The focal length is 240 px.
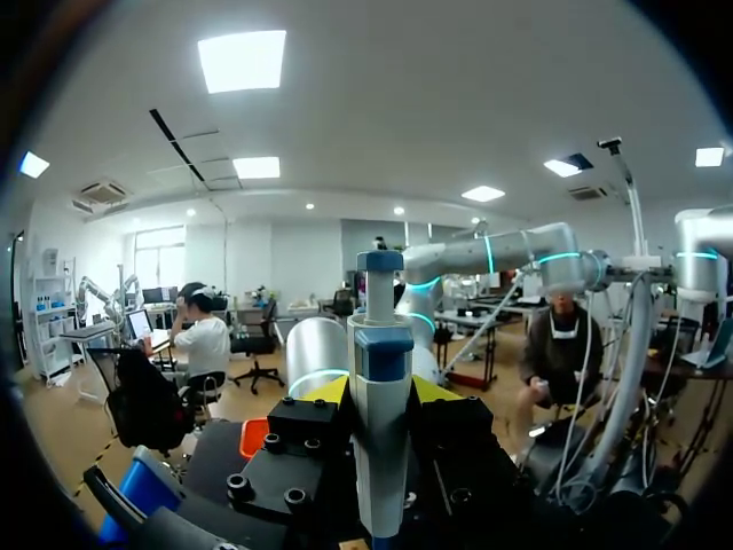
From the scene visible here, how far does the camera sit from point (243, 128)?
5.575 feet

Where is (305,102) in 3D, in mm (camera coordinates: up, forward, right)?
(1541, 1537, -609)

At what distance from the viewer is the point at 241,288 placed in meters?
4.502

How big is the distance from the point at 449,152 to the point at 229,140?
2.526 meters

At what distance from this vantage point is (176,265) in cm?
394.9

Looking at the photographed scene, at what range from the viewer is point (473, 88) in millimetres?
1342

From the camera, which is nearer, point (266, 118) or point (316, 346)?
point (316, 346)

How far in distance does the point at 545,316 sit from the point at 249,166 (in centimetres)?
330.4

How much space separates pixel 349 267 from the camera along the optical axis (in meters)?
5.540

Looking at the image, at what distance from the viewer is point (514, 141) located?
205.3cm

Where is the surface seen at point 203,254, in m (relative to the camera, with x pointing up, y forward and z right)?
(0.678, 4.184, -3.723)

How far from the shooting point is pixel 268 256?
4.762 meters

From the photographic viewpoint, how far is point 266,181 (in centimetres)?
308.6

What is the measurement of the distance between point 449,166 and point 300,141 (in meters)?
1.980

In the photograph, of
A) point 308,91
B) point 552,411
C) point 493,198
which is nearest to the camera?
point 308,91

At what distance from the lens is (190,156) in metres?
1.838

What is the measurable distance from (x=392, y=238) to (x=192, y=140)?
4971 millimetres

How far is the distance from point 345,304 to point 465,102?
13.621 ft

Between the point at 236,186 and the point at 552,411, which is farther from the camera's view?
the point at 236,186

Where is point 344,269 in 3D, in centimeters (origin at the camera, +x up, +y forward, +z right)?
(38.2, 548.3, -76.8)

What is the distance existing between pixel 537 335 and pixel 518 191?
11.684 feet

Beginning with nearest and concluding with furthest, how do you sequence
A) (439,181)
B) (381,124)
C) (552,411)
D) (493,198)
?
(552,411)
(381,124)
(439,181)
(493,198)

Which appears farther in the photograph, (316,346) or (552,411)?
(552,411)
